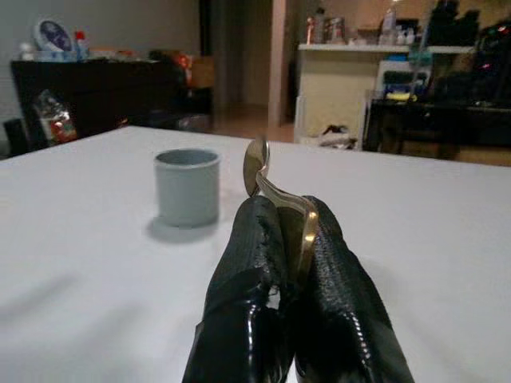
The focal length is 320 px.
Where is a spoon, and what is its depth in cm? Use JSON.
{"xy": [297, 211], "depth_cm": 7.6}
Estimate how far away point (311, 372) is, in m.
0.062
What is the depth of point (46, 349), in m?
0.223
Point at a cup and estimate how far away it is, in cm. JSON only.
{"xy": [187, 171], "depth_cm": 35.1}
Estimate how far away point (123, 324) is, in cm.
24.5
